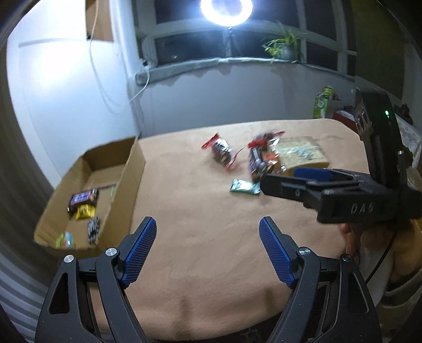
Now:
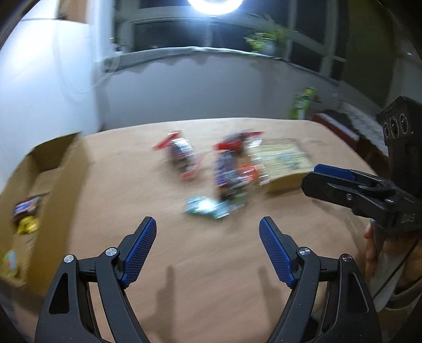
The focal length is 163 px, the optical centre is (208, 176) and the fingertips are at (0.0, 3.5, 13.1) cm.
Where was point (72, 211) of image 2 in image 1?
[136, 198]
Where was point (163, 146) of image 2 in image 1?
[206, 146]
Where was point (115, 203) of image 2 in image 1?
[171, 189]
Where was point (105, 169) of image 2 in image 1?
[157, 166]
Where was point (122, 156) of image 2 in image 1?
[171, 155]
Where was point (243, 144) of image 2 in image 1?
[268, 142]
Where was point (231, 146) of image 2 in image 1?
[260, 144]
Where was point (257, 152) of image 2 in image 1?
[277, 148]
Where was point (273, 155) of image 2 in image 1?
[290, 150]
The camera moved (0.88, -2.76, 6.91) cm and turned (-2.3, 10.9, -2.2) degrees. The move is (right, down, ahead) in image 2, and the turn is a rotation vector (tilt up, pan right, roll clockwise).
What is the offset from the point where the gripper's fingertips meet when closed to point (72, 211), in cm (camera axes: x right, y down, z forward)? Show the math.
Same point in image 1: (136, 198)
Lens distortion: too large to triangulate
Estimated depth ≈ 15.9 cm
Right of the camera ≈ -18.4 cm
Down from the camera ≈ 4.8 cm
Offset = (right, down, depth) − fingertips = (-18.4, 4.8, 15.9) − (0.0, 3.5, 13.1) = (-18.4, 1.3, 2.8) cm
Between the fingers? no
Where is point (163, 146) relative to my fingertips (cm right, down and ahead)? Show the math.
Same point in image 1: (206, 146)
Lens distortion: too large to triangulate
Estimated depth ≈ 25.0 cm
Right of the camera ≈ -7.1 cm
Down from the camera ≈ -4.7 cm
Offset = (right, down, depth) − fingertips = (-7.1, -4.7, 25.0) − (0.0, 3.5, 13.1) = (-7.1, -8.2, 11.9) cm
Between the fingers? no
